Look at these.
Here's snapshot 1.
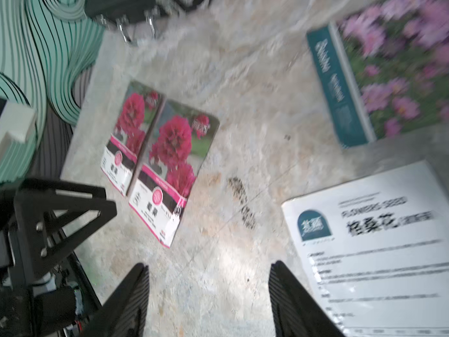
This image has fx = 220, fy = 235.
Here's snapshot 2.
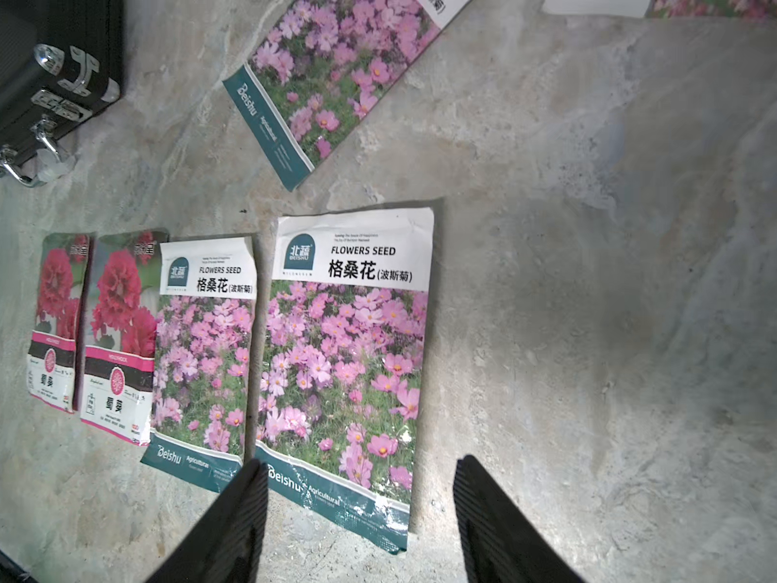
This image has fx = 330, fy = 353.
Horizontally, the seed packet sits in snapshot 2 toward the left.
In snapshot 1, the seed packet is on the left.
